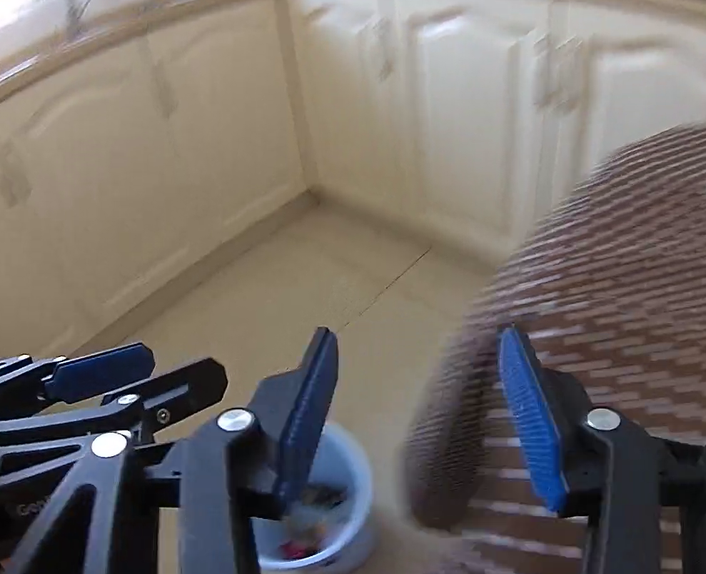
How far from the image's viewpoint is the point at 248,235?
139.9cm

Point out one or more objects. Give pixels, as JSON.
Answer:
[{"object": "bin", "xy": [345, 507]}]

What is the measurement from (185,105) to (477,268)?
923mm

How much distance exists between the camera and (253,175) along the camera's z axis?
1.305m

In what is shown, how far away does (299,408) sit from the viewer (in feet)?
0.285

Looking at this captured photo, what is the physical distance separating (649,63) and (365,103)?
73.5 cm

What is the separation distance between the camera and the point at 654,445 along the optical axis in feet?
0.207

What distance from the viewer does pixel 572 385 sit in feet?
0.288

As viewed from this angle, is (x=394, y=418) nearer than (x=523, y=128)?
No

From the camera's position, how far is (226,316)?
1.224 meters

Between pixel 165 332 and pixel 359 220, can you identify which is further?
pixel 359 220

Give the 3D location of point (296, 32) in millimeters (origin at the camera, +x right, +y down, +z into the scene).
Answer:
(-184, -716, 1106)

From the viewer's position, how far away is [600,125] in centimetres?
68.4

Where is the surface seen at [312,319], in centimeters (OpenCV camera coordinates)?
(-10.9, 8.7, 117.4)

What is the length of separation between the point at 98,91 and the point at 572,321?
42.52 inches

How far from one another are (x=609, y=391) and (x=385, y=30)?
0.993 m

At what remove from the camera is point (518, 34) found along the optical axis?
0.686 metres

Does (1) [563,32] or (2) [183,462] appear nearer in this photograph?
(2) [183,462]
